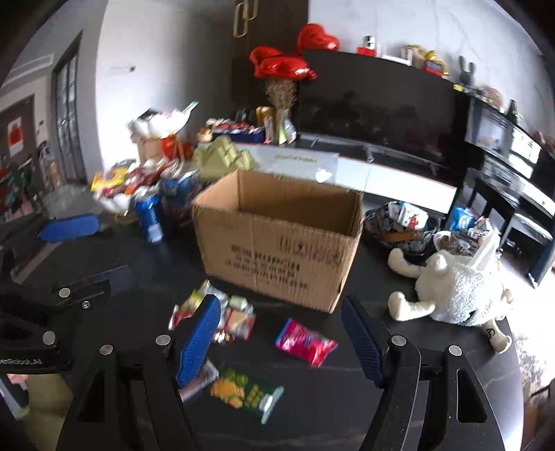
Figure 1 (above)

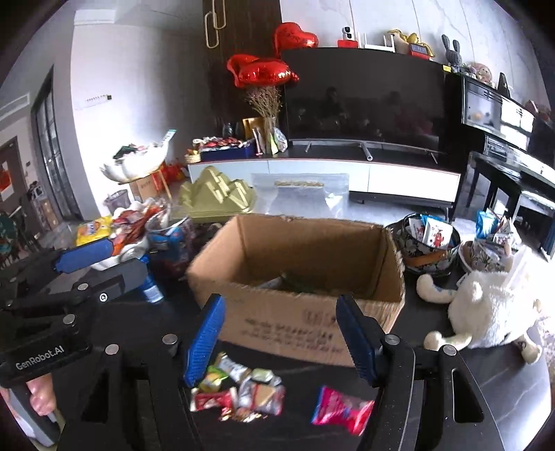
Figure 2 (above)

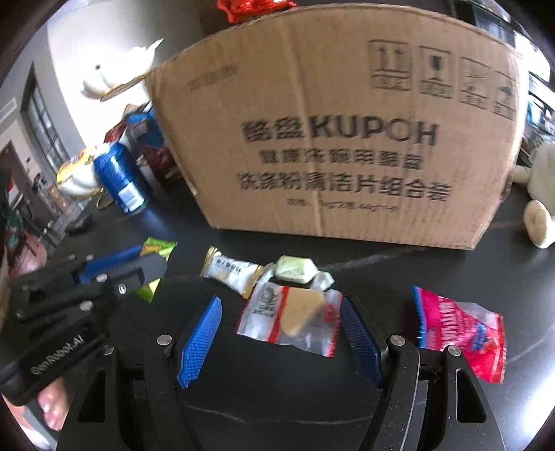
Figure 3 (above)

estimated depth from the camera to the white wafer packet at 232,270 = 155 mm
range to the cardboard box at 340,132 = 94 mm
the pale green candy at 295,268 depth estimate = 145 mm
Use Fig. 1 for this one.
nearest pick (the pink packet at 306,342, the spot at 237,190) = the pink packet at 306,342
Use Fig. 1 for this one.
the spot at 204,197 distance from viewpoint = 316 mm
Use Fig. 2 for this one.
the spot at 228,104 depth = 1450 mm
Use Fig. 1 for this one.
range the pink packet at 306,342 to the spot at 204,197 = 258 mm
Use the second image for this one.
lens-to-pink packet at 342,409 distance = 188 mm
